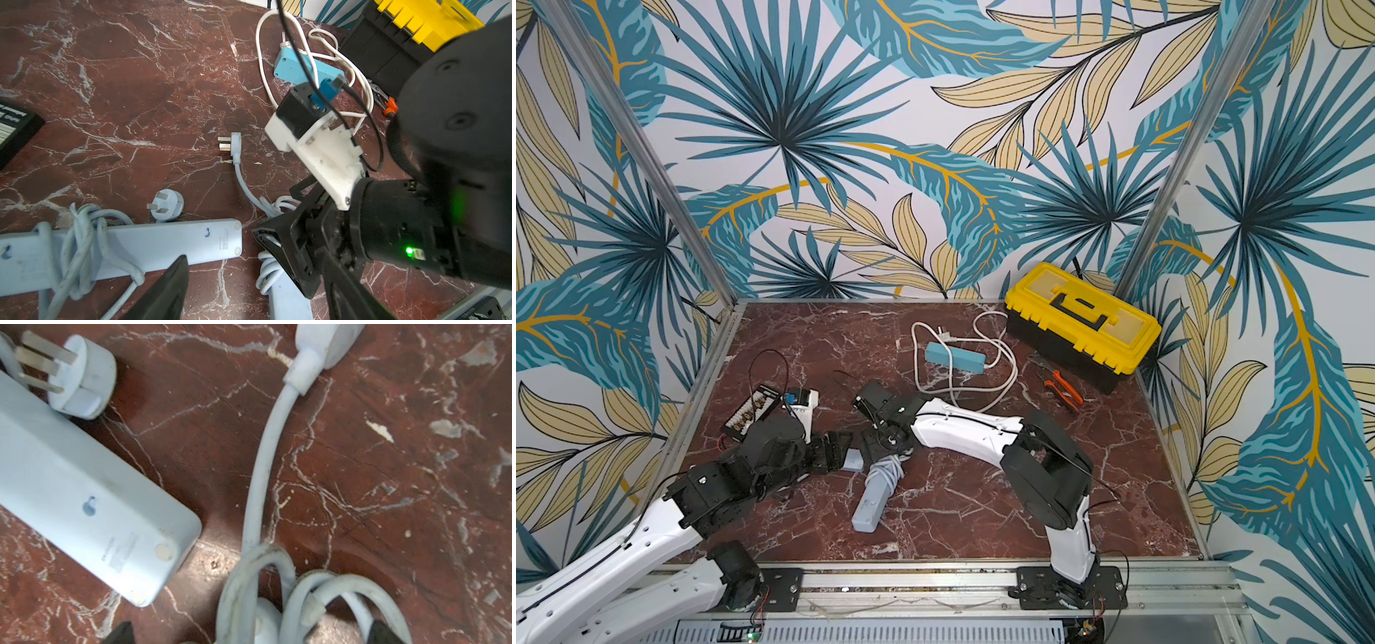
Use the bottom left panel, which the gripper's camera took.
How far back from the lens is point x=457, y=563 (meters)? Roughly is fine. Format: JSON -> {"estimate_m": 0.14}
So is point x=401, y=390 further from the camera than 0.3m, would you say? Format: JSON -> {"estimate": false}
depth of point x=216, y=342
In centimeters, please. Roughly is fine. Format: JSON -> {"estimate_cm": 14}
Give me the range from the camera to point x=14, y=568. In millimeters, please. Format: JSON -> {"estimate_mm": 181}
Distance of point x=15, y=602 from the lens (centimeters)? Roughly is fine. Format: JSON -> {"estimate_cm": 18}
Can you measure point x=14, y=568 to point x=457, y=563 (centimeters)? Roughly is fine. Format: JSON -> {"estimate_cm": 25}
